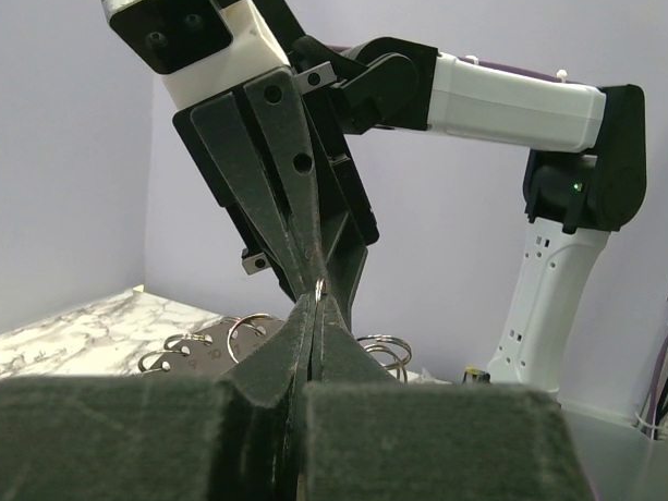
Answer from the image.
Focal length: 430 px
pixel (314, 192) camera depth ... 18.3 cm
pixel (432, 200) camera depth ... 76.8 cm
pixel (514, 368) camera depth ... 44.7 cm
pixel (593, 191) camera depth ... 37.3 cm
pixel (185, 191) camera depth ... 92.2 cm
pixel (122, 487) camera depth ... 2.9 cm
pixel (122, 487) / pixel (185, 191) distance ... 95.5 cm
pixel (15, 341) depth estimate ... 67.8 cm
